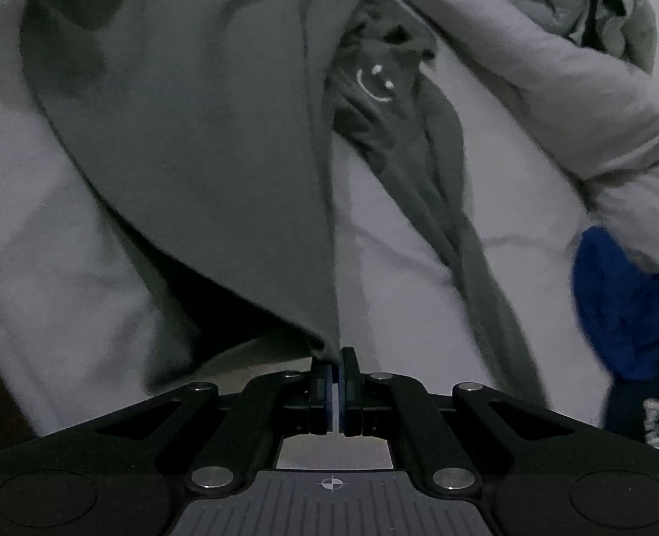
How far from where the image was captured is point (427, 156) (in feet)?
1.318

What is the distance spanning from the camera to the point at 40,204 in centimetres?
19.5

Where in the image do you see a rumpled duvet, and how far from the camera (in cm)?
(584, 111), 61.6 cm

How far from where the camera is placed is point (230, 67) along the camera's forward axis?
304mm

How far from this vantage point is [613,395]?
52.1 cm

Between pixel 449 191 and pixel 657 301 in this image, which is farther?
pixel 657 301

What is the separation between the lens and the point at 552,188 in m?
0.674

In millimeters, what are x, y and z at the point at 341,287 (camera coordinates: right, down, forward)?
(9, 14, 301)

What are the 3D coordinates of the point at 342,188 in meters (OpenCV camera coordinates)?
(0.011, -0.066, 0.340)

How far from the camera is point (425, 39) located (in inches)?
22.54

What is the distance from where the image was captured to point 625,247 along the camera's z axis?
0.690 metres

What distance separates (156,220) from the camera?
22.5cm

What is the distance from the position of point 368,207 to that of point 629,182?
678mm

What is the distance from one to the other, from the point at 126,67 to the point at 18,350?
0.210m

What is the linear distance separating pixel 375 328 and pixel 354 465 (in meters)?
0.101

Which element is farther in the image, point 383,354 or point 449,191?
point 449,191

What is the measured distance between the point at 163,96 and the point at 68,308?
0.533ft

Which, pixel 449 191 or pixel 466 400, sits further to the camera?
pixel 449 191
